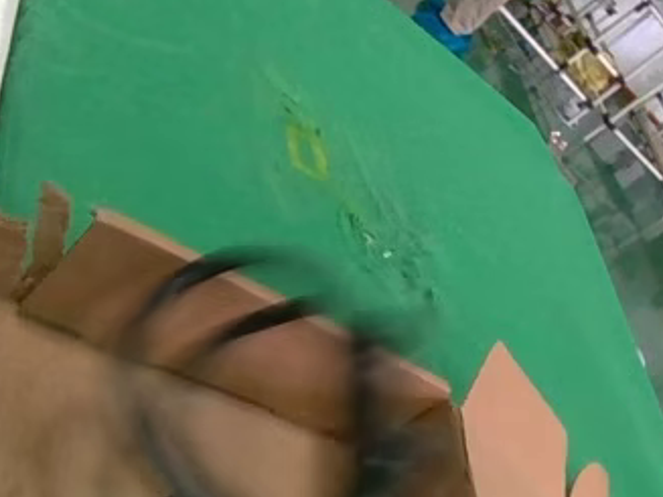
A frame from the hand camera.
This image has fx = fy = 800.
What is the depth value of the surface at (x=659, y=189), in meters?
5.27 metres.
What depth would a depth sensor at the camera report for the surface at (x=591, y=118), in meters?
4.71 metres.
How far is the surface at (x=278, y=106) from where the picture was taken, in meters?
0.49 metres.
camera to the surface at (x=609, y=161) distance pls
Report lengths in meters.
4.72 metres.
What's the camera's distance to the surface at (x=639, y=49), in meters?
4.48 metres.
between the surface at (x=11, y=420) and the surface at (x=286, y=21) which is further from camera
The surface at (x=286, y=21).
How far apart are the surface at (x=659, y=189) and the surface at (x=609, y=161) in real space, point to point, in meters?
0.78 metres.
